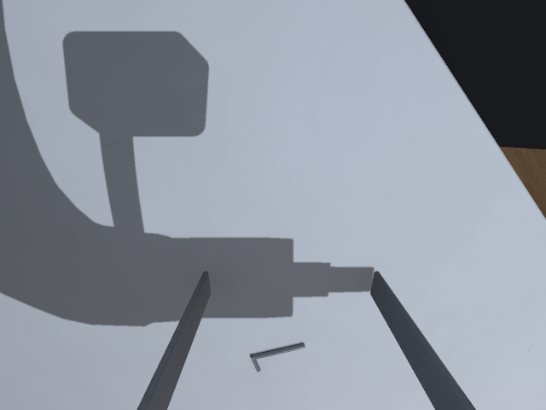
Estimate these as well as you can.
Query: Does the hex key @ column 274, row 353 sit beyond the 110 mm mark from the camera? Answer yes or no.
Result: Yes.
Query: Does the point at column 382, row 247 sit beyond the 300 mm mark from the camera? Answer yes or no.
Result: No.
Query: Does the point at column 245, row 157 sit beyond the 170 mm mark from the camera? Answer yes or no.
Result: No.
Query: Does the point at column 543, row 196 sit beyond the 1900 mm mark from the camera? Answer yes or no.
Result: No.
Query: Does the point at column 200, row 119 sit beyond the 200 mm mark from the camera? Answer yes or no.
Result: No.
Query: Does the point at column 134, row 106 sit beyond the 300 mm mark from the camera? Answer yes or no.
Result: No.
